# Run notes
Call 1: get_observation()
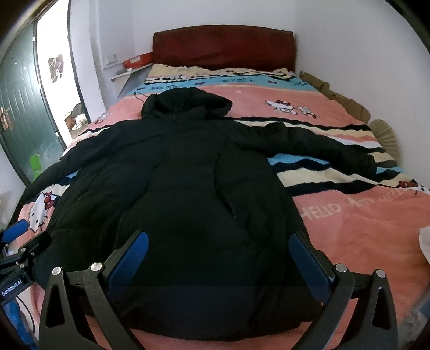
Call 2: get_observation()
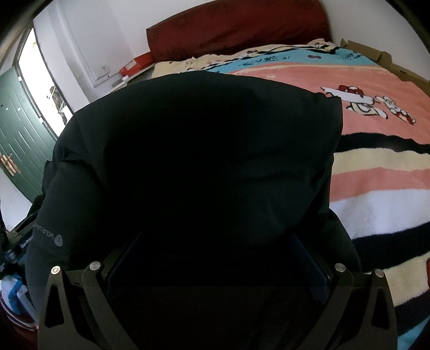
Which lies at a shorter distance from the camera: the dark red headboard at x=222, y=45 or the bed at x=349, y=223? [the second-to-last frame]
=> bed
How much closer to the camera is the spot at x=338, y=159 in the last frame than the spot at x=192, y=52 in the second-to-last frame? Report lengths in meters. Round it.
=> 1.08
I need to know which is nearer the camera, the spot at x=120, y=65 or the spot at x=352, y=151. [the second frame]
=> spot at x=352, y=151
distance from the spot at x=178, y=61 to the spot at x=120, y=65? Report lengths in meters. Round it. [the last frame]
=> 0.57
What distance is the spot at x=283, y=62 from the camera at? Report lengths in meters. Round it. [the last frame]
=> 0.57
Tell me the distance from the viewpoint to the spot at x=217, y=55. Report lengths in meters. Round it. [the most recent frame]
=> 0.93
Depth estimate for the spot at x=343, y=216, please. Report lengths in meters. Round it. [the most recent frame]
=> 0.14
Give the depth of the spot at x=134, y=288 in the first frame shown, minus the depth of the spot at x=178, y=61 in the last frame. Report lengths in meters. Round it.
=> -0.89
